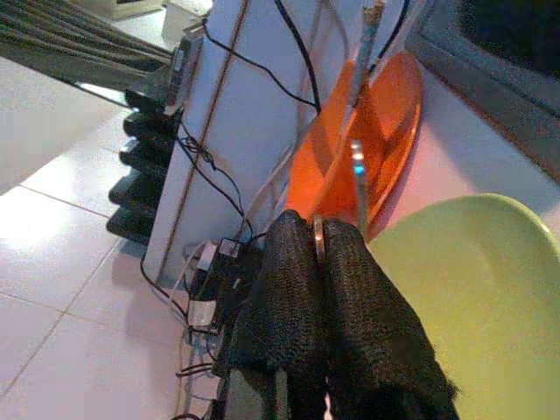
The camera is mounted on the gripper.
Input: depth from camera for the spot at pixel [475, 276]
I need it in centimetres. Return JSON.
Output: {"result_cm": 16.3}
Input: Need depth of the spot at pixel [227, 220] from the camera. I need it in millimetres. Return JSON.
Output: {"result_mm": 664}
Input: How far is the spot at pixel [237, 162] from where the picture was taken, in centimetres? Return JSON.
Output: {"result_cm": 58.6}
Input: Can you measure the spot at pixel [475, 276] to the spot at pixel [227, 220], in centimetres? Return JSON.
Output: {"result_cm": 53.6}
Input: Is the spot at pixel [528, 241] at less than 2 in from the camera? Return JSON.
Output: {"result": false}
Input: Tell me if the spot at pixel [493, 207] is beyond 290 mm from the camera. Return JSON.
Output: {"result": false}
